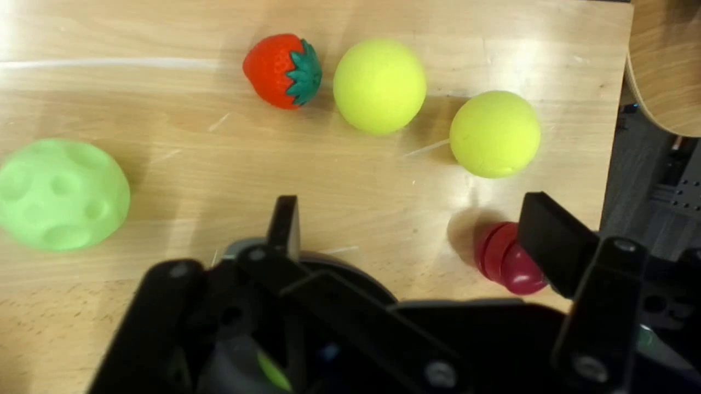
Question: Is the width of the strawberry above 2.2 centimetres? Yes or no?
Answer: yes

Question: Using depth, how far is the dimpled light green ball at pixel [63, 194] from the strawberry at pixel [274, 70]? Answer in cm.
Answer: A string stretched from the dimpled light green ball to the strawberry would measure 13 centimetres.

